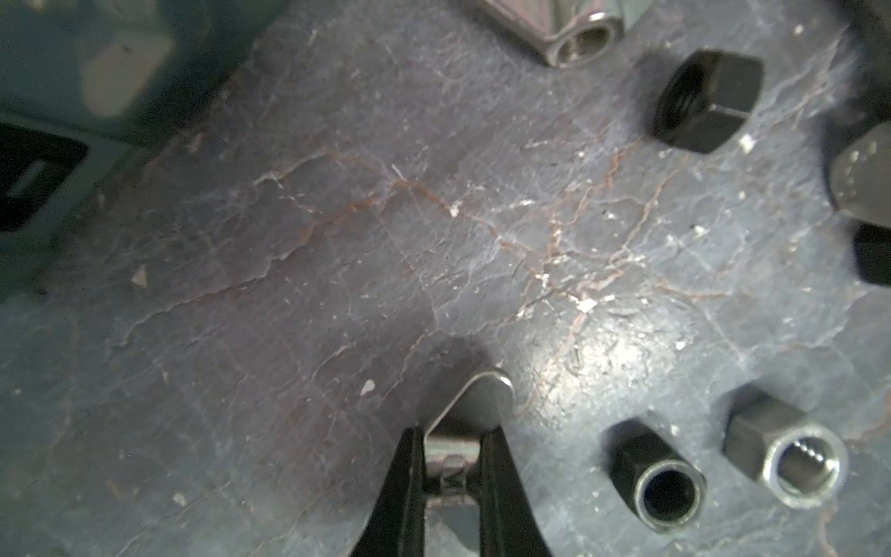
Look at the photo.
(1) From this photo, how wide is the black hex nut seen at (703, 101) in m?
Solution: roughly 0.022 metres
